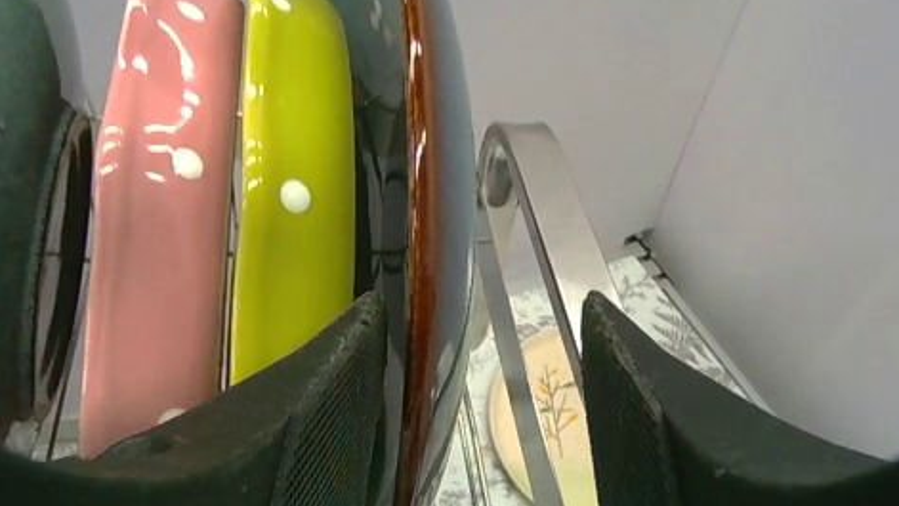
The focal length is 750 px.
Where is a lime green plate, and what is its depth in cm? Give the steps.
Pixel: (287, 167)
Opposite edges: (242, 167), (353, 172)
Span in pixels = sqrt((353 - 242)^2 + (172 - 167)^2) = 111 px
Physical span: about 2.4 cm
Distance = focal length * physical span / span in pixels = 750 * 2.4 / 111 = 16.2 cm
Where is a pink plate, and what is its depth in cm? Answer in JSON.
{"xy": [165, 167], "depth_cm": 15.0}
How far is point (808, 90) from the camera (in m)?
0.628
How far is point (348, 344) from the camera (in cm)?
11.3
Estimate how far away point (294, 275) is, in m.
0.152
